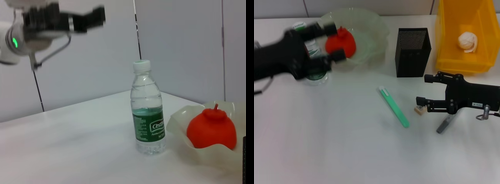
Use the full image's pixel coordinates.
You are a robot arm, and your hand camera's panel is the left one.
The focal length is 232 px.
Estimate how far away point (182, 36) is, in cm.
69.3
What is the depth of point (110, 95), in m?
0.898
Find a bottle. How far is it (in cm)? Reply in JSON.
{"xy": [148, 111], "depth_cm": 42.1}
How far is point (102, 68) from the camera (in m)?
0.888
